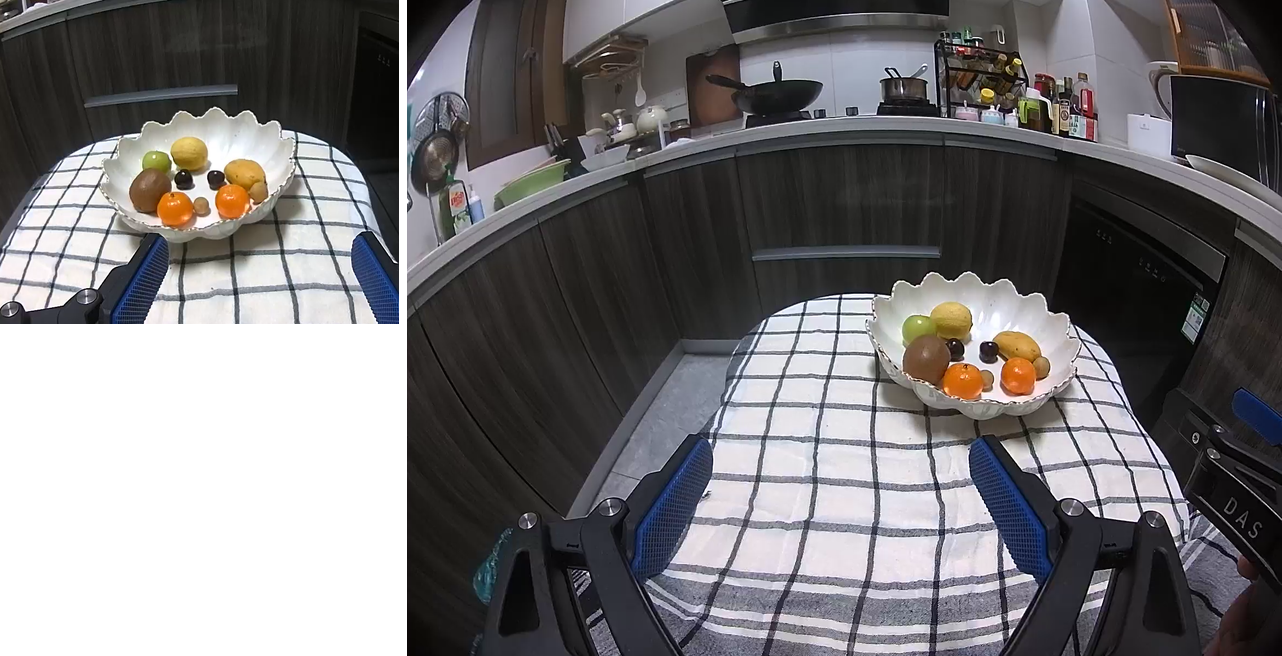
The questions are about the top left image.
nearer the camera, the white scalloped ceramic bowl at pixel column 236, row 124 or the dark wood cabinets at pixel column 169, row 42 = white scalloped ceramic bowl
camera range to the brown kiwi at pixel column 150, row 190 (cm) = 40.2
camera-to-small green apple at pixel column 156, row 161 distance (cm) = 45.8
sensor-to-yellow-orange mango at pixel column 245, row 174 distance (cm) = 41.2
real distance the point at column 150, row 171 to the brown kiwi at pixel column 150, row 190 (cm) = 3.0
